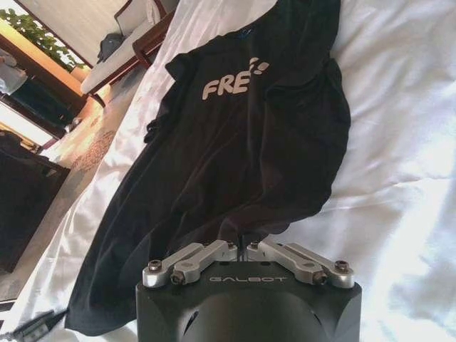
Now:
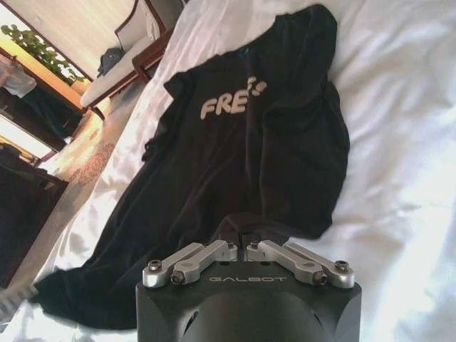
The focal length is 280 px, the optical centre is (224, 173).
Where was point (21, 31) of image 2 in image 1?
[19, 16]
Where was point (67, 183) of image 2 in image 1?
[69, 170]
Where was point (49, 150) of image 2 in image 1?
[50, 138]
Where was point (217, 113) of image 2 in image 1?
[219, 94]
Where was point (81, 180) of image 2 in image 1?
[83, 167]
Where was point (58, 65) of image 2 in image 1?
[57, 52]
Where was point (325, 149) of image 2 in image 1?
[326, 126]
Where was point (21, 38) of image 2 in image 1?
[18, 23]
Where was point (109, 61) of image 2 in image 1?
[109, 47]
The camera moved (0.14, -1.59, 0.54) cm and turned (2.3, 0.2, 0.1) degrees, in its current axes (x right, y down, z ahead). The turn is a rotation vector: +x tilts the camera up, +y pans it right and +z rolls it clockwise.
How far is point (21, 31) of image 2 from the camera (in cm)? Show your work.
In image 1: (19, 16)
Lens distortion: small
Corrected for the turn = (19, 16) rotated by (-2.3, -0.2, -0.1) degrees = (22, 30)
Parallax in x = 22 − 21 = 1 px, too small to triangulate
Estimated depth ≈ 443.8 cm
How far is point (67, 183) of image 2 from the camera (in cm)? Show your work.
In image 1: (69, 170)
Lens distortion: small
Corrected for the turn = (69, 170) rotated by (-2.3, -0.2, -0.1) degrees = (68, 182)
Parallax in x = 68 − 67 = 1 px, too small to triangulate
Estimated depth ≈ 311.5 cm
